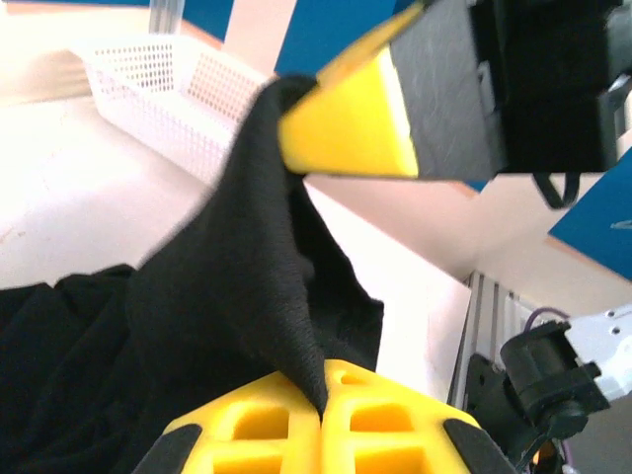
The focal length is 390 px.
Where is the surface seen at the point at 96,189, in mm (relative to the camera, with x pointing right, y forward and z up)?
(-277, 485, 60)

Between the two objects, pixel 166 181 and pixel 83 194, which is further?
pixel 166 181

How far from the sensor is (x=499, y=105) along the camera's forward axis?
125 millimetres

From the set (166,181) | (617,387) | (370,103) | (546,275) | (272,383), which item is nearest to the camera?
(272,383)

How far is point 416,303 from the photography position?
562 millimetres

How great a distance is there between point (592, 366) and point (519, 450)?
12.2cm

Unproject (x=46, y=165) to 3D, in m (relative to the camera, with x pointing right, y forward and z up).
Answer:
(-0.339, 0.483, 0.089)

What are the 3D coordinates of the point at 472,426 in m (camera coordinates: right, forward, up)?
(0.026, 0.063, -0.031)

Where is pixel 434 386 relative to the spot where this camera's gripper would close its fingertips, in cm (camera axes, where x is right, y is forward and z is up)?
(13.7, 36.2, -14.2)

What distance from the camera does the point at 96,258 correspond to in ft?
1.345

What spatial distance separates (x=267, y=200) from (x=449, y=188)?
0.613m

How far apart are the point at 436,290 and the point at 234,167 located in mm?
555

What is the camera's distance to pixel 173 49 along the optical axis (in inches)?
27.44

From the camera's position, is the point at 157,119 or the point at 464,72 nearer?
the point at 464,72

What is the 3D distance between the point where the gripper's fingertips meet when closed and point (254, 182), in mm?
51

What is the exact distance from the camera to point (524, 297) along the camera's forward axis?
2.233 feet

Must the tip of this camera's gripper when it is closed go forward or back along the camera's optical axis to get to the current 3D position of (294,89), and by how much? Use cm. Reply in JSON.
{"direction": "forward", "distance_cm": 2.6}

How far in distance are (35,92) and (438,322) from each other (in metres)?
0.689

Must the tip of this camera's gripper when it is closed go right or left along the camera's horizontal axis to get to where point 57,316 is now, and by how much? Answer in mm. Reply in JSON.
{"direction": "left", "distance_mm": 216}

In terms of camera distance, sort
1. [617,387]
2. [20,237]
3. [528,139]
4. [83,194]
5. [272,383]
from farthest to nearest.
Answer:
[83,194]
[20,237]
[617,387]
[528,139]
[272,383]

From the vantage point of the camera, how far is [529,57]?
118mm

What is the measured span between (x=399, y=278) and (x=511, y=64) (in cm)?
48.6

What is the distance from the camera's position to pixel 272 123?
10.8 centimetres

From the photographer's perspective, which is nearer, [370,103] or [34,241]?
[370,103]

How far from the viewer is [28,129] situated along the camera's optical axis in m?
0.518

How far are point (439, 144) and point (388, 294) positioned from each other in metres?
0.459

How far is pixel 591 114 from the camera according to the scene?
0.111m
